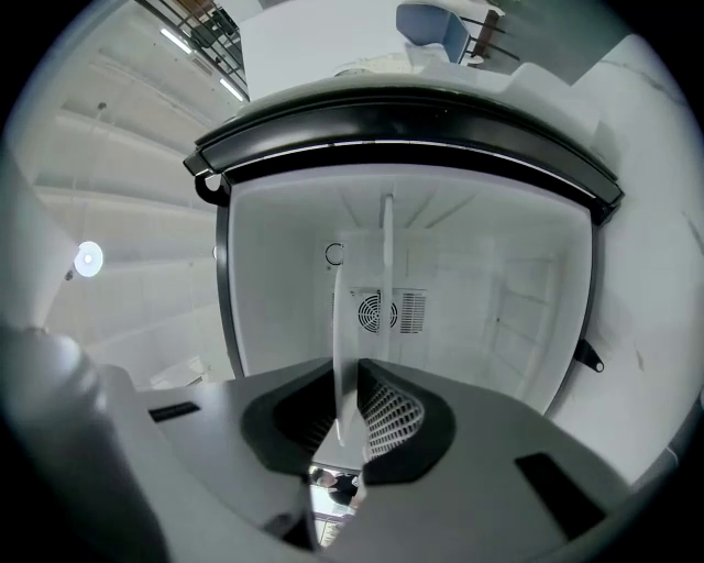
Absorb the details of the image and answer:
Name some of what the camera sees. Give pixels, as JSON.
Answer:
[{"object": "white plate", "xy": [340, 330]}]

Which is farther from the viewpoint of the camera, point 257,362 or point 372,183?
point 257,362

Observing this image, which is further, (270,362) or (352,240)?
(352,240)

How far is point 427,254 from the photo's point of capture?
33.3 cm

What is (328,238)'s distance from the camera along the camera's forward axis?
33.5cm

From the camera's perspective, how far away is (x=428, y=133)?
0.289ft

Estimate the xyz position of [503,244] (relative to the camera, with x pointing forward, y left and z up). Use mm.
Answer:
(281, -323, 74)

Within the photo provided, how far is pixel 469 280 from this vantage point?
0.325m

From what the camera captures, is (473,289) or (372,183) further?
(473,289)

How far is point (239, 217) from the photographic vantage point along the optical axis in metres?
0.156

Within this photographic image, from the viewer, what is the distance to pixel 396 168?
0.120 m

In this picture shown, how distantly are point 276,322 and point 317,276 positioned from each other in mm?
143

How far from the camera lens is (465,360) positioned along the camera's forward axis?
13.34 inches

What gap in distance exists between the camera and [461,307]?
332 mm

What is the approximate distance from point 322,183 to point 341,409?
17.7cm

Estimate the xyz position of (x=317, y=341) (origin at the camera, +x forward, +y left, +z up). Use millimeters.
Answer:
(367, 82, -145)

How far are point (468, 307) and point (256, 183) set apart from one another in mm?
434

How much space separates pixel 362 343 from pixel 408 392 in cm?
30.1
